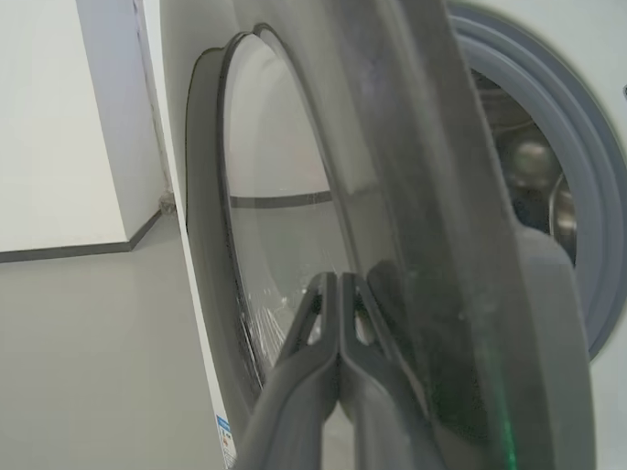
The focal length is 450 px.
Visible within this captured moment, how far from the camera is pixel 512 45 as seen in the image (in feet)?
0.781

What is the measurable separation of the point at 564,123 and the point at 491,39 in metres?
0.061

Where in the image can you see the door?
(436,157)

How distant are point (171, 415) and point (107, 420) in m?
0.109

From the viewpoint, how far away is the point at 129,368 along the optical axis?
3.024 ft

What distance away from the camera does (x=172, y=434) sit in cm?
75.9

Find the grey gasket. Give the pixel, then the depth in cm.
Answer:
(591, 185), 24.1 cm

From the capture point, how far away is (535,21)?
23.0cm

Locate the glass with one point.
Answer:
[288, 244]

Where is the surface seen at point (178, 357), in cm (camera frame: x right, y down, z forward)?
(-27.7, 25.1, 95.0)

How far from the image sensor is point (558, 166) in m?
0.248

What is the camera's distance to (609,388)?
0.273 metres

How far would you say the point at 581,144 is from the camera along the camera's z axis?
0.237 m

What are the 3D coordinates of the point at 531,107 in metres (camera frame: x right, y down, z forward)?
(0.121, -0.071, 0.243)

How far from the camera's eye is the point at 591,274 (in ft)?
0.847
